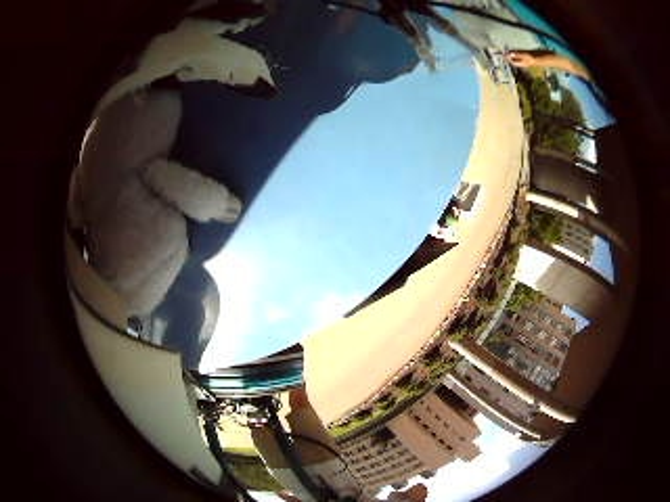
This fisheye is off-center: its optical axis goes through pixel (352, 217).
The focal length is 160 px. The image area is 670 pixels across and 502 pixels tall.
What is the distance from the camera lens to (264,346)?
0.143 metres

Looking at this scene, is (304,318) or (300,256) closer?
(300,256)

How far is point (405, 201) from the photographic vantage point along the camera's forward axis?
172 millimetres

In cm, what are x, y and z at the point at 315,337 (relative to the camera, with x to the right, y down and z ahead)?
(-33.5, 101.6, 132.5)

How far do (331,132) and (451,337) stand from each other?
238.42 inches

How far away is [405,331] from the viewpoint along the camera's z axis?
2.271 metres

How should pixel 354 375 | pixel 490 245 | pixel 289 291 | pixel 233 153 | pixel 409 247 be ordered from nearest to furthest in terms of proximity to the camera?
pixel 233 153, pixel 289 291, pixel 409 247, pixel 354 375, pixel 490 245

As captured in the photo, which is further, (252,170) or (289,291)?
(289,291)

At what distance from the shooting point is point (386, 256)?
7.31 inches

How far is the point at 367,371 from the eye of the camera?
223.0cm

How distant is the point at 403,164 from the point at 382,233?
0.078 meters

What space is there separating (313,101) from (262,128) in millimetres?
42

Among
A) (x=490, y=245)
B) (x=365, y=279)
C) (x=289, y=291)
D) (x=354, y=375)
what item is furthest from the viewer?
(x=490, y=245)

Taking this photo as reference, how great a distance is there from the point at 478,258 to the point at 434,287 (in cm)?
200.6

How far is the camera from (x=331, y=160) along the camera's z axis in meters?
0.118

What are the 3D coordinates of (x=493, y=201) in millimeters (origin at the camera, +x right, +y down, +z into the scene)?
(3018, -633, 2565)

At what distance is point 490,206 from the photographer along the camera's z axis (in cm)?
254.0

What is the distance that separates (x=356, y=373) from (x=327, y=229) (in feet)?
10.068

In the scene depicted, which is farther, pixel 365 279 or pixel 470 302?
pixel 470 302

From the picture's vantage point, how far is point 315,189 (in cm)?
12.0

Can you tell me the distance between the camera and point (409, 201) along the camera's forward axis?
175 millimetres

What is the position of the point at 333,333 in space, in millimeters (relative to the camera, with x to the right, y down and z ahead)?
(-163, 1027, 1426)

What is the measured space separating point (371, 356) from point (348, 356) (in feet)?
1.844
